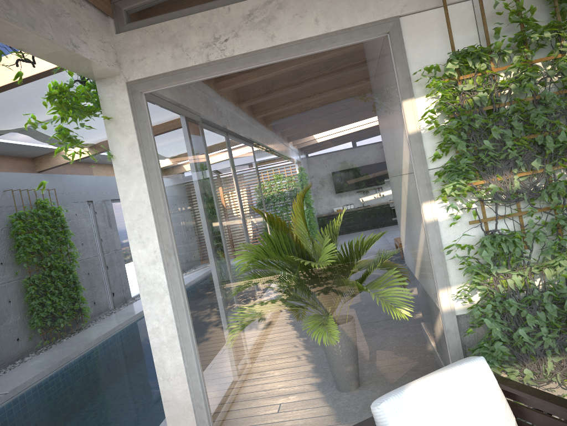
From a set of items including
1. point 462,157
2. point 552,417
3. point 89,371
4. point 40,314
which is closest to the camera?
point 552,417

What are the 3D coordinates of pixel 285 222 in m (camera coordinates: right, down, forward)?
(0.02, 0.06, 3.25)

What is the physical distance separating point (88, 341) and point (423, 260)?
679cm

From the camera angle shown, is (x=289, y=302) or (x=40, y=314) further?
(x=40, y=314)

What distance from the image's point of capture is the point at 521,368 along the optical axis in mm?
2940

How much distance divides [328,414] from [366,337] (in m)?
0.59

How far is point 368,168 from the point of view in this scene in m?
3.16

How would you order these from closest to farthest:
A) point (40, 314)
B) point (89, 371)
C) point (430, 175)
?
point (430, 175) < point (89, 371) < point (40, 314)

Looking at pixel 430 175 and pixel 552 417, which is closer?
pixel 552 417

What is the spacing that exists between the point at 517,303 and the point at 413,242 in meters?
0.69

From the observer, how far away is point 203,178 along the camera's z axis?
3306mm

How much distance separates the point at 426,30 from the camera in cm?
305

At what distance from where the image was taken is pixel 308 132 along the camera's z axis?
320 cm

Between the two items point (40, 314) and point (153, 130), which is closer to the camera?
point (153, 130)

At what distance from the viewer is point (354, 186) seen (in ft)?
10.4

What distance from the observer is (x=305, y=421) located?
331 cm

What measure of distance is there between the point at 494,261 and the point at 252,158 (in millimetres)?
1637

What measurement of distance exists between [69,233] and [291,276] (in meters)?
7.37

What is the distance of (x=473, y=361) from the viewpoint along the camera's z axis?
2.33 meters

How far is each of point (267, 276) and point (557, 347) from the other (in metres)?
1.81

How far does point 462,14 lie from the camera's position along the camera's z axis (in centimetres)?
301

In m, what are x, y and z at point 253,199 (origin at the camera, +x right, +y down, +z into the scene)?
(-0.20, -0.09, 3.27)

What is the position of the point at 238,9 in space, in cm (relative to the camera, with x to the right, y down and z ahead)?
(-29, -130, 316)
